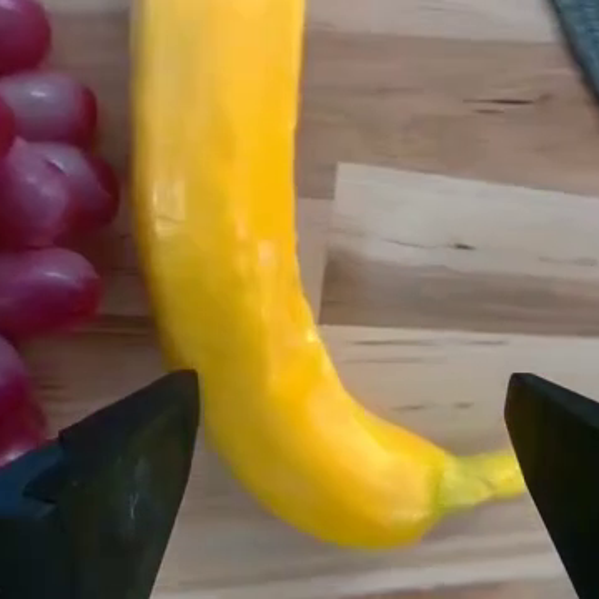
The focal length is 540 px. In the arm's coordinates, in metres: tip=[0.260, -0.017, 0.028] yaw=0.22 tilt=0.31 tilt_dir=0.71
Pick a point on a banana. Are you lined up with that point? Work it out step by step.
Banana: at (356, 481)
Spot straight below the gripper: (341, 373)
Offset right in the picture ≈ 0.003 m
Offset up in the picture ≈ -0.026 m
Picture right, in the arm's axes = (cos(yaw), sin(yaw)) = (cos(0.22), sin(0.22)) = (0.976, 0.218)
Picture up, in the arm's axes = (-sin(yaw), cos(yaw)) = (-0.218, 0.976)
Move = offset right × picture right + offset up × picture up = 0.003 × (0.976, 0.218) + (-0.026) × (-0.218, 0.976) = (0.009, -0.025) m
Target = tip + move = (0.260, -0.017) + (0.009, -0.025) = (0.269, -0.042) m
Length of the move = √(0.009² + (-0.025)²) = 0.027 m
Lined up (within 0.02 m)? 0.027 ≥ 0.02, so no
